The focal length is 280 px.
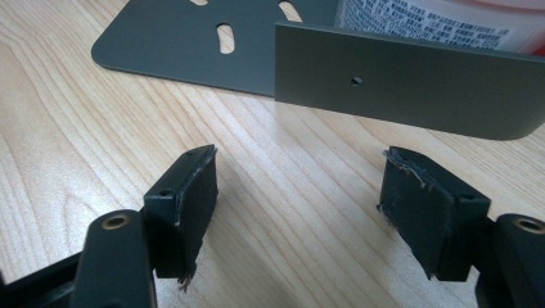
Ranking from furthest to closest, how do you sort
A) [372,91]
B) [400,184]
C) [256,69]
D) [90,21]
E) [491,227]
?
[90,21], [256,69], [372,91], [400,184], [491,227]

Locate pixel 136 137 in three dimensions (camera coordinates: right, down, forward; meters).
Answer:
(-0.059, -0.007, 0.121)

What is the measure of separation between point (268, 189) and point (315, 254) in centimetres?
3.0

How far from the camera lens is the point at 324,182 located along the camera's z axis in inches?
4.34

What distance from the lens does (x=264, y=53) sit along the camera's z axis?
14.4 centimetres

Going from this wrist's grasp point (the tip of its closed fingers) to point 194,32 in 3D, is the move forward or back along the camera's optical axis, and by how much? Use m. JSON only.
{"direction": "forward", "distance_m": 0.040}

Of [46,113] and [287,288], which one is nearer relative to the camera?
[287,288]

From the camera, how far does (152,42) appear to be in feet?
0.484

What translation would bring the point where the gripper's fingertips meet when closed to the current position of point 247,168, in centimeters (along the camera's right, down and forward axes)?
(-1.9, 0.0, 0.1)

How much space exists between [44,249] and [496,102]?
17.3 cm

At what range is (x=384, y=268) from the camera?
0.095m

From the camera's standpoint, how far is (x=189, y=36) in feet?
0.493

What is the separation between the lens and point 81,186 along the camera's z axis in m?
0.110

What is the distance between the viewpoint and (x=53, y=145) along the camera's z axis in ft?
0.391

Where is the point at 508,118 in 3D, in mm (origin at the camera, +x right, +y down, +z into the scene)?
(93, -14, 109)

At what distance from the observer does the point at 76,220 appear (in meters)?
0.103

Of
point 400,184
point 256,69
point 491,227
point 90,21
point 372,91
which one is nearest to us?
point 491,227

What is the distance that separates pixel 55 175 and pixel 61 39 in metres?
0.087

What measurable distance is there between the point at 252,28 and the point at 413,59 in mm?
91

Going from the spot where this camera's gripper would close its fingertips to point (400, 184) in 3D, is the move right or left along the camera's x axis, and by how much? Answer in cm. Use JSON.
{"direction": "right", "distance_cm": 2.8}

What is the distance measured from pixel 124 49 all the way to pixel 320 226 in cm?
13.2

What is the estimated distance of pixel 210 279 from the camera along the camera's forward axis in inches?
3.67

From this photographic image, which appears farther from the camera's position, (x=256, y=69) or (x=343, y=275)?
(x=256, y=69)

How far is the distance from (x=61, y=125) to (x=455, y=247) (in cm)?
15.3

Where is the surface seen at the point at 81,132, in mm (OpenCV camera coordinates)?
(-84, -9, 122)

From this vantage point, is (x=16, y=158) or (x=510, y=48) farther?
(x=16, y=158)

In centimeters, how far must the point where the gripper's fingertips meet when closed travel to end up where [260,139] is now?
2.0
